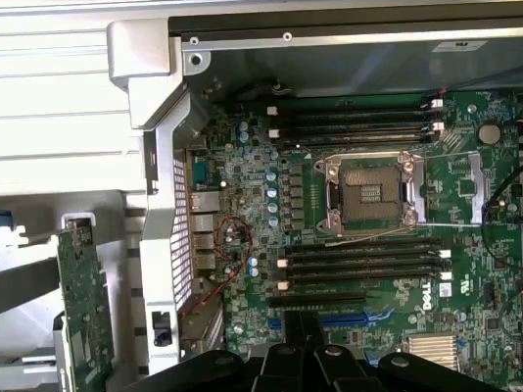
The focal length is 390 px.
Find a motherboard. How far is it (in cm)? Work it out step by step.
Location: (338, 207)
Opposite edges: (351, 97), (360, 348)
Apparent span = sqrt((360 - 351)**2 + (348 - 97)**2) = 251 px
Physical span ~ 23.6 cm
Depth = focal length * physical span / apparent span = 390 * 23.6 / 251 = 36.7 cm
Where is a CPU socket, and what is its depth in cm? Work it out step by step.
Location: (371, 187)
Opposite edges: (325, 195), (419, 190)
Apparent span = sqrt((419 - 325)**2 + (195 - 190)**2) = 94 px
Physical span ~ 8.6 cm
Depth = focal length * physical span / apparent span = 390 * 8.6 / 94 = 35.7 cm
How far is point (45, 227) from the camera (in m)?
0.37
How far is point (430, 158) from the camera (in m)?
0.36
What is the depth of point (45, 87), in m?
0.38
